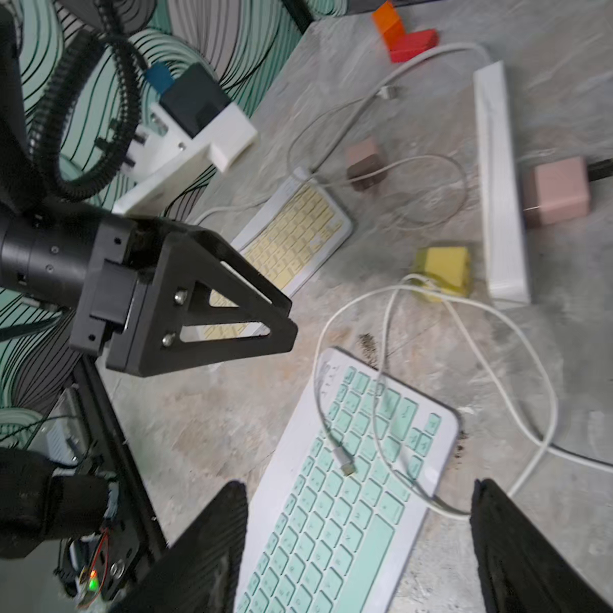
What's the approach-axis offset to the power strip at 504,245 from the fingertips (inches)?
7.6 in
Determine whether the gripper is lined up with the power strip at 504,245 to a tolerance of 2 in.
no
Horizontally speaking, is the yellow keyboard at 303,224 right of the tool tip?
no
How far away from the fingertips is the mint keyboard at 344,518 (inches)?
8.4 in
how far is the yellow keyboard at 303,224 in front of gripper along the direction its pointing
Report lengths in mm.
361 mm
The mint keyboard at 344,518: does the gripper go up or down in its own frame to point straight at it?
down
